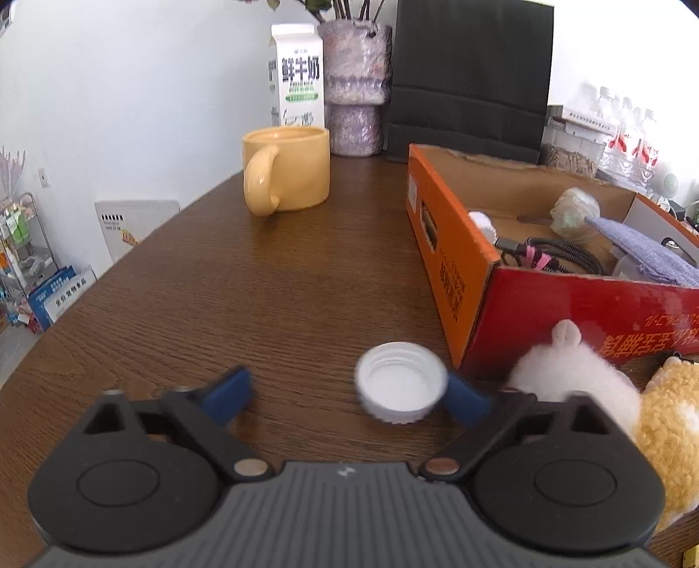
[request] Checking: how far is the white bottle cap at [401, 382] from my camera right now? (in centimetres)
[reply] approx. 14.2 centimetres
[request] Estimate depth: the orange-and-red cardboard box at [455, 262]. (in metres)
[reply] approx. 0.166 metres
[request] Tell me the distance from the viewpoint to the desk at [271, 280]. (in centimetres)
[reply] approx. 23.2 centimetres
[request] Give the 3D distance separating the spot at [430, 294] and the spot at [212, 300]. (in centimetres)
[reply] approx. 15.1 centimetres
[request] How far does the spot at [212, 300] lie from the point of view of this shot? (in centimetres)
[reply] approx. 21.3 centimetres
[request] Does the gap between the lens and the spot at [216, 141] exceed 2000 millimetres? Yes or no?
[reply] no
